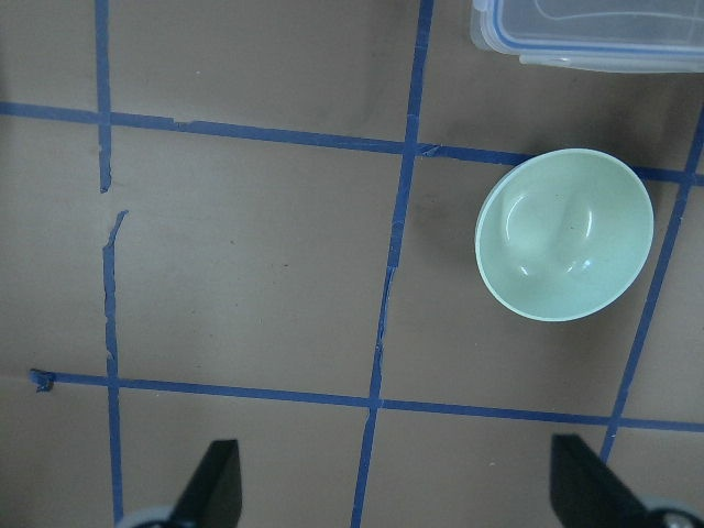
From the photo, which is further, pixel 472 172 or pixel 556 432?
pixel 556 432

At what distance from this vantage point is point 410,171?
0.426 meters

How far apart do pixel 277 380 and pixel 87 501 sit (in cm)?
24.5

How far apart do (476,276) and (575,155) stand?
0.435ft

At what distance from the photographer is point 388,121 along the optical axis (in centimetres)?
41.4

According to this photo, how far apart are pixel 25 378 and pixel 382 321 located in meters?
0.339

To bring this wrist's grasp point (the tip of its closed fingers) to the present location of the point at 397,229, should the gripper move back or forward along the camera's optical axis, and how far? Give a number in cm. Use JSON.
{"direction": "forward", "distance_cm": 28.1}

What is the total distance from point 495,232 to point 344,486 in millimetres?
299

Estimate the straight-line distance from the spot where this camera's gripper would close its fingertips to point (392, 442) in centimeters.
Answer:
36.7

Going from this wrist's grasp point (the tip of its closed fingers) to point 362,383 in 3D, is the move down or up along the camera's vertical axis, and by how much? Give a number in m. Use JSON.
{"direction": "down", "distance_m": 0.056}

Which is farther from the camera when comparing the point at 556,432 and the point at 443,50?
the point at 556,432

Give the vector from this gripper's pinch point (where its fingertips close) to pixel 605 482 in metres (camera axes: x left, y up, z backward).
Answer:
(-0.046, 0.007, 0.043)

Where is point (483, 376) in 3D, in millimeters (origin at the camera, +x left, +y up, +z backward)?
(-123, -107, -486)

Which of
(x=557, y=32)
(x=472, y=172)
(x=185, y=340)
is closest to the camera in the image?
(x=557, y=32)

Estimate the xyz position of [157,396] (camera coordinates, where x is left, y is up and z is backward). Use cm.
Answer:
(18.7, -12.6, -48.7)

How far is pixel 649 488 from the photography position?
530 millimetres

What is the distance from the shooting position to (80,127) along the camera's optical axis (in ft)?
1.344

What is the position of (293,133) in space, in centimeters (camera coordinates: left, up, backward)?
(5.0, 10.6, -41.5)

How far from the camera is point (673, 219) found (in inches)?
17.41

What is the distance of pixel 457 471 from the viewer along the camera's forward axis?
51.8cm

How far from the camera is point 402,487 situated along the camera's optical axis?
52.3cm

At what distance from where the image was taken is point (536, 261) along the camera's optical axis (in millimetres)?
442

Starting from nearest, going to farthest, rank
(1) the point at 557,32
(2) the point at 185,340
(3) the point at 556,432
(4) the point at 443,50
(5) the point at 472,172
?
(1) the point at 557,32, (4) the point at 443,50, (5) the point at 472,172, (2) the point at 185,340, (3) the point at 556,432

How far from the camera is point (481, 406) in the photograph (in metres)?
0.496

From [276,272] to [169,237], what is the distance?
9.6 centimetres

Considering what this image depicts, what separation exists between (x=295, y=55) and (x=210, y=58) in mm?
66

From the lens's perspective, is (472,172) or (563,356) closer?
(472,172)
